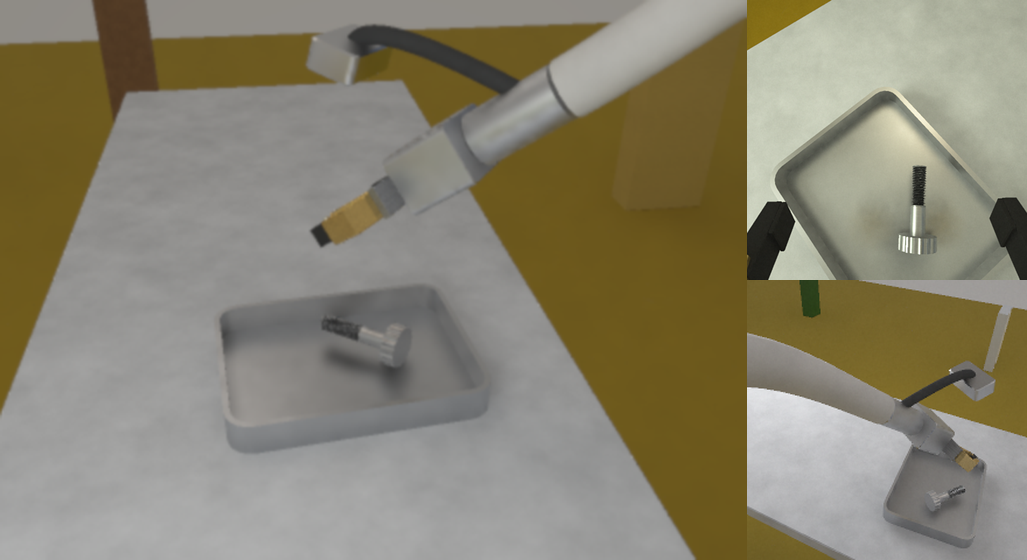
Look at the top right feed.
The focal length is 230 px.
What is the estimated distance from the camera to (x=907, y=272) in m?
0.234

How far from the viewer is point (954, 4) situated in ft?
1.049

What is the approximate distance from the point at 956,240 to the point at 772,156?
0.774 feet

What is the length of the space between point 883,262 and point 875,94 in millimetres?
184

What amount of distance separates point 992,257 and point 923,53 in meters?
0.254

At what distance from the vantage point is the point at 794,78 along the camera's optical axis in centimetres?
31.0

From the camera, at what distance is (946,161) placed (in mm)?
260

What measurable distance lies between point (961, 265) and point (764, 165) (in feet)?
0.829

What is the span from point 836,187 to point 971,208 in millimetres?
153

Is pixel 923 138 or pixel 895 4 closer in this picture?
pixel 923 138

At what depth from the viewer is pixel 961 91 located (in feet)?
0.933

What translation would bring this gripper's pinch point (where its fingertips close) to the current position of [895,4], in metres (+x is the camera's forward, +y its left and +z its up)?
(0.221, -0.011, 0.231)

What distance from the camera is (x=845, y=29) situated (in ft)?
1.063

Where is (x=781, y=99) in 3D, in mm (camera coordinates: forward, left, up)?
(303, 139, 53)

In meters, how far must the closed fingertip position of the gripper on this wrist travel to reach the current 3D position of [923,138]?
0.171

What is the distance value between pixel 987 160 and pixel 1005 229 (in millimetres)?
178

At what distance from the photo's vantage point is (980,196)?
24.7cm

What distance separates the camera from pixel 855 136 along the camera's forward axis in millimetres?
278

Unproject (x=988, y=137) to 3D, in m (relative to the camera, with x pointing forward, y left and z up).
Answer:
(0.266, -0.122, 0.003)

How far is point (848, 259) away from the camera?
24.2 centimetres

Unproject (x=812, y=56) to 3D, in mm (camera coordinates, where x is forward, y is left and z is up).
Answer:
(316, 103, 116)
